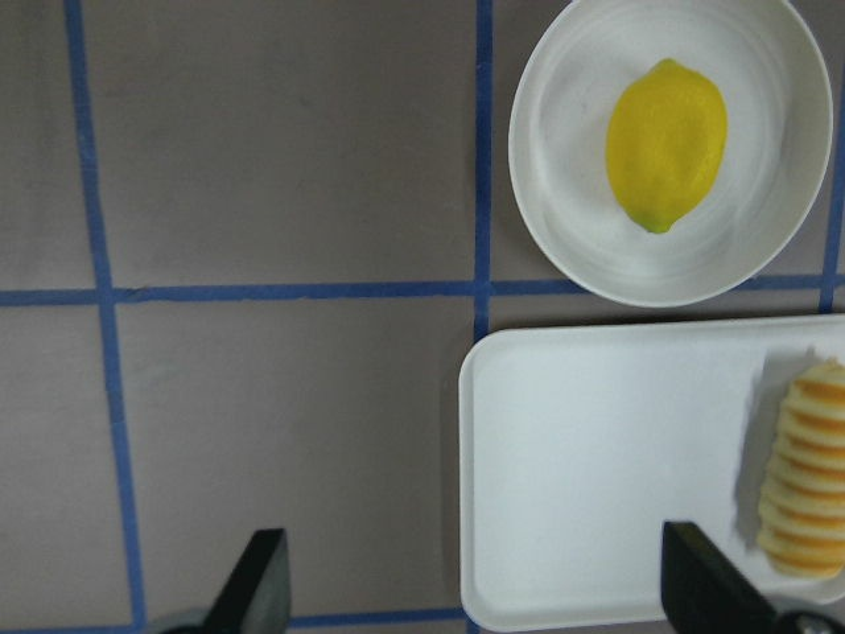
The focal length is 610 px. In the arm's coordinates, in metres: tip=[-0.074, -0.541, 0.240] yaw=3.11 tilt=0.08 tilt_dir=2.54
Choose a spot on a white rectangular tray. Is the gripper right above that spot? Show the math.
White rectangular tray: pixel (602, 432)
Where the gripper would land: (417, 346)
Error right in the picture ≈ 0.128 m
Error up in the picture ≈ -0.066 m
Picture right, in the arm's axes = (cos(yaw), sin(yaw)) = (cos(3.11), sin(3.11)) = (-1.000, 0.032)
Picture up, in the arm's axes = (-sin(yaw), cos(yaw)) = (-0.032, -1.000)
Move = error right × picture right + error up × picture up = 0.128 × (-1.000, 0.032) + (-0.066) × (-0.032, -1.000) = (-0.126, 0.070) m
New position = tip + move = (-0.074, -0.541) + (-0.126, 0.070) = (-0.200, -0.471) m
Distance to move = √((-0.126)² + 0.070²) = 0.144 m
Lined up (within 0.02 m)? 0.144 ≥ 0.02, so no
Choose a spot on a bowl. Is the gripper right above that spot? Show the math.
Bowl: pixel (755, 46)
Where the gripper would land: (417, 346)
Error right in the picture ≈ 0.209 m
Error up in the picture ≈ 0.183 m
Picture right, in the arm's axes = (cos(yaw), sin(yaw)) = (cos(3.11), sin(3.11)) = (-1.000, 0.032)
Picture up, in the arm's axes = (-sin(yaw), cos(yaw)) = (-0.032, -1.000)
Move = error right × picture right + error up × picture up = 0.209 × (-1.000, 0.032) + 0.183 × (-0.032, -1.000) = (-0.215, -0.176) m
New position = tip + move = (-0.074, -0.541) + (-0.215, -0.176) = (-0.289, -0.717) m
Distance to move = √((-0.215)² + (-0.176)²) = 0.278 m
Lined up (within 0.02 m)? 0.278 ≥ 0.02, so no
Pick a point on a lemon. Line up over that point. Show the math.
Lemon: pixel (667, 131)
Where the gripper would land: (417, 346)
Error right in the picture ≈ 0.134 m
Error up in the picture ≈ 0.127 m
Picture right, in the arm's axes = (cos(yaw), sin(yaw)) = (cos(3.11), sin(3.11)) = (-1.000, 0.032)
Picture up, in the arm's axes = (-sin(yaw), cos(yaw)) = (-0.032, -1.000)
Move = error right × picture right + error up × picture up = 0.134 × (-1.000, 0.032) + 0.127 × (-0.032, -1.000) = (-0.138, -0.123) m
New position = tip + move = (-0.074, -0.541) + (-0.138, -0.123) = (-0.212, -0.664) m
Distance to move = √((-0.138)² + (-0.123)²) = 0.185 m
Lined up to begin with (within 0.02 m)? 0.185 ≥ 0.02, so no
